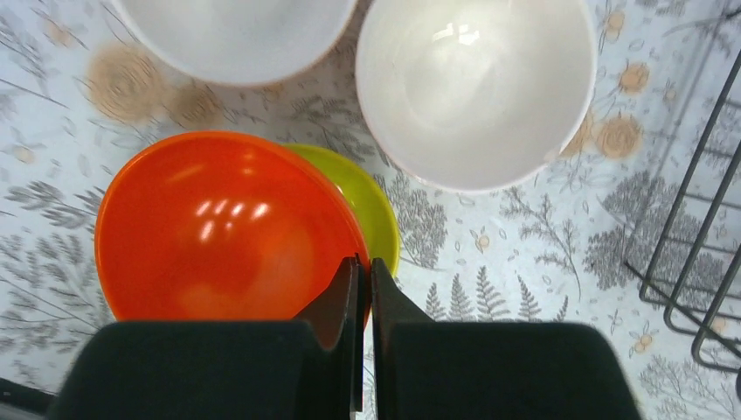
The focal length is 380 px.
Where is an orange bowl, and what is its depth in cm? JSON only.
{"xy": [227, 227], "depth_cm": 16.7}
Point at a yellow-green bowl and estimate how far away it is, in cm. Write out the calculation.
Position in the image: (363, 194)
Edge pixels: (317, 146), (399, 254)
Size in the image = sqrt((399 - 317)**2 + (254 - 146)**2) = 136 px
Actual size ~ 7.3 cm
Distance from the camera = focal length * actual size / size in the image = 380 * 7.3 / 136 = 20.4 cm
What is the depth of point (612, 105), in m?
0.250
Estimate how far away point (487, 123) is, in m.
0.240
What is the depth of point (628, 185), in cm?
26.5
